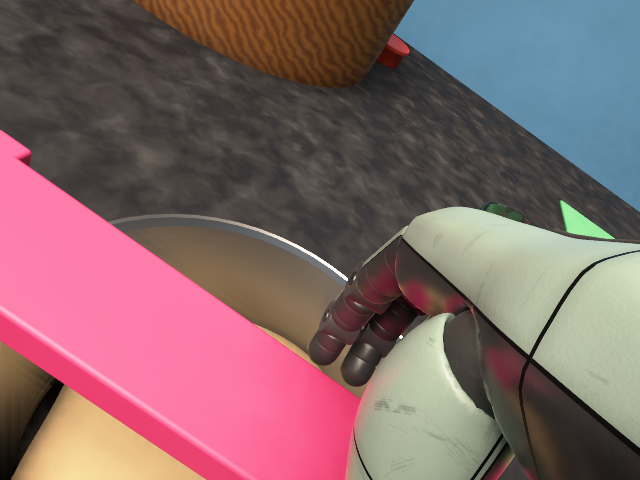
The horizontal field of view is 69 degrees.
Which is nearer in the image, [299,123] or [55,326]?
[55,326]

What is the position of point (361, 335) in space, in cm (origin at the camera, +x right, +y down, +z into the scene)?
(1.8, 4.1, 20.1)

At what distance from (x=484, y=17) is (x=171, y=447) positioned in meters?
1.922

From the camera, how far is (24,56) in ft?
1.769

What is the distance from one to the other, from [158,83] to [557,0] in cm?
157.5

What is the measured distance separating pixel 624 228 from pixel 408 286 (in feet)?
4.691

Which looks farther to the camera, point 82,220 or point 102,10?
point 102,10

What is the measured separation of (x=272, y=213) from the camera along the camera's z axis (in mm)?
575

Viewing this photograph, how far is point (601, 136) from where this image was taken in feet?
5.950

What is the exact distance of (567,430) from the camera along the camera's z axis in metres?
0.059

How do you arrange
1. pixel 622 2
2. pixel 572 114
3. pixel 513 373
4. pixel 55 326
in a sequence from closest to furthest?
pixel 513 373, pixel 55 326, pixel 622 2, pixel 572 114

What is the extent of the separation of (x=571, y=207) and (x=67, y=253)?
1.210 meters

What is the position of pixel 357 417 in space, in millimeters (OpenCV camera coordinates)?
(8, 38, 99)

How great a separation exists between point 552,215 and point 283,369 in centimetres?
104.7

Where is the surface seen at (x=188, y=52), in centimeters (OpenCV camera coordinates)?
(-20.7, -29.5, 73.4)

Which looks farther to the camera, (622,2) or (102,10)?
(622,2)

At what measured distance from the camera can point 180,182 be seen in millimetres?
530

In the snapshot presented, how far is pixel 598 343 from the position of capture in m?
0.060

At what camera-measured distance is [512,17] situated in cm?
169.9

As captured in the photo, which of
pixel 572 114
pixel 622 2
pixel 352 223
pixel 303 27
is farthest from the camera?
pixel 572 114

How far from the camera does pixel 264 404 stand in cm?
17.1

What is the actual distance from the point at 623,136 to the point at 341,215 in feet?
5.418

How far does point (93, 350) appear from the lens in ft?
0.500
